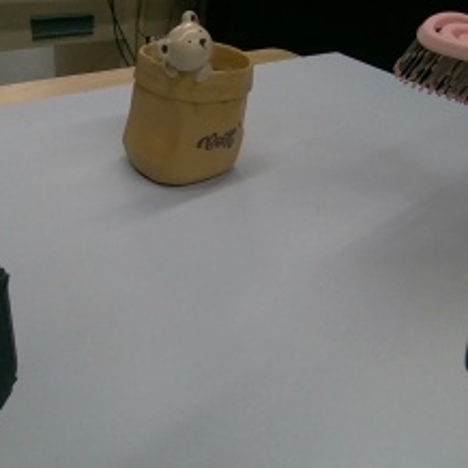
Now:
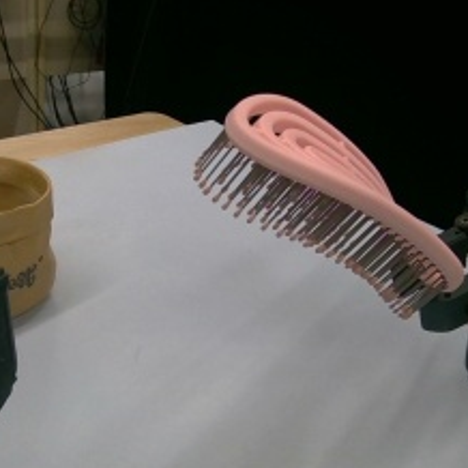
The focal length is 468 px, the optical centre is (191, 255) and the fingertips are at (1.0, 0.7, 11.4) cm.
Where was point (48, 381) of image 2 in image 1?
[235, 230]
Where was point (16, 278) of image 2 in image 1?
[222, 136]
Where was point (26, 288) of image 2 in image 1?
[226, 149]
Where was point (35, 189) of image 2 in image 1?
[232, 68]
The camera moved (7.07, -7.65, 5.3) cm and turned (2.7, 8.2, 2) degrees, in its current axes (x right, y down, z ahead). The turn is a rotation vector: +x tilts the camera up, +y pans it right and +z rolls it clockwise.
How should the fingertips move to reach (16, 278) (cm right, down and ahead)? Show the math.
Match in image 1: (222, 136)
Lens distortion: small
Corrected for the turn = (222, 136) rotated by (-2.7, -8.2, -2) degrees = (151, 159)
Disparity in x = 151 - 16 = 135 px
Pixels from centre = 151 - 191 = -40 px
Depth = (focal length * move right - pixels from centre * move ahead) / disparity = (468 * 7.07 - (-40) * 5.3) / 135 = (3308.76 - (-212)) / 135 = 3520.76 / 135 = 26.1 cm
Right of the camera = (x - centre x) * depth / focal length = (16 - 191) * 26.1 / 468 = -9.8 cm
Down from the camera = (y - centre y) * depth / focal length = (278 - 255) * 26.1 / 468 = 1.3 cm
From the fingertips = (right, down, depth) - fingertips = (-9.8, 1.3, 26.1) - (1.0, 0.7, 11.4) = (-10.8, 0.6, 14.7) cm
Between the fingers? no
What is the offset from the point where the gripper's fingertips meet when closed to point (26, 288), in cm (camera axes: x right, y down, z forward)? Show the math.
Match in image 1: (226, 149)
Lens distortion: small
Corrected for the turn = (226, 149) rotated by (-2.7, -8.2, -2) degrees = (156, 172)
Disparity in x = 156 - 26 = 130 px
Pixels from centre = 156 - 191 = -35 px
Depth = (focal length * move right - pixels from centre * move ahead) / disparity = (468 * 7.07 - (-35) * 5.3) / 130 = (3308.76 - (-185.5)) / 130 = 3494.26 / 130 = 26.9 cm
Right of the camera = (x - centre x) * depth / focal length = (26 - 191) * 26.9 / 468 = -9.5 cm
Down from the camera = (y - centre y) * depth / focal length = (288 - 255) * 26.9 / 468 = 1.9 cm
From the fingertips = (right, down, depth) - fingertips = (-9.5, 1.9, 26.9) - (1.0, 0.7, 11.4) = (-10.5, 1.2, 15.5) cm
Between the fingers? no
